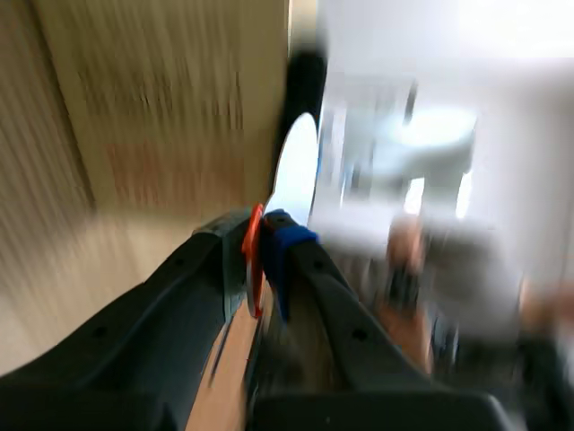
> Is the surface at (515, 118) set back farther from the camera than the surface at (253, 54)? Yes or no?
Yes.
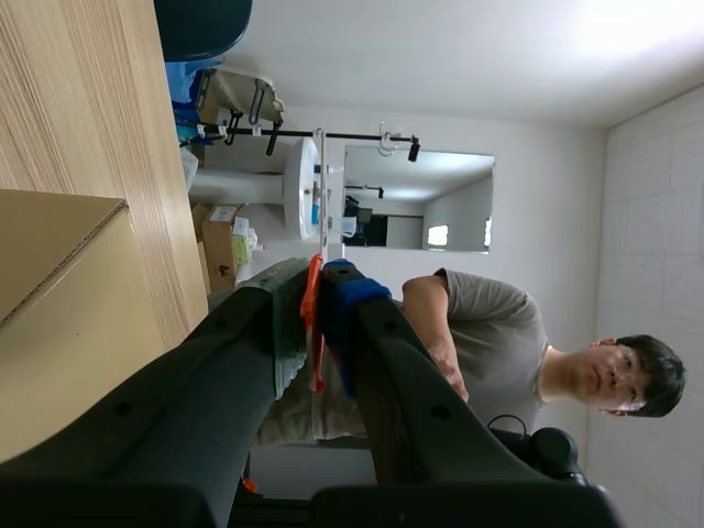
> Is the surface at (619, 298) set back farther from the camera than the surface at (266, 36)? Yes or no?
Yes.
